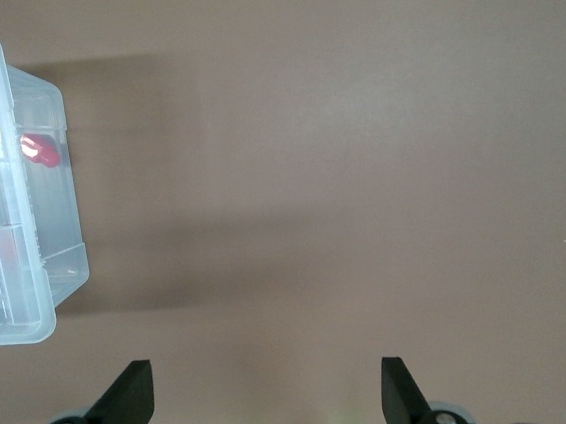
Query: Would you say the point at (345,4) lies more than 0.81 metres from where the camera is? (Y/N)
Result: N
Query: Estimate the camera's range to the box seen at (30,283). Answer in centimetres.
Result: 48.6 centimetres
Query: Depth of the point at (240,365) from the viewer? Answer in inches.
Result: 27.0 inches
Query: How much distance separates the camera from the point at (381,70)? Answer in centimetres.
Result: 59.5 centimetres
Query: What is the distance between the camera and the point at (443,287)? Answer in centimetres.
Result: 63.9 centimetres
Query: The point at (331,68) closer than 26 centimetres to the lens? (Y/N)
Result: N
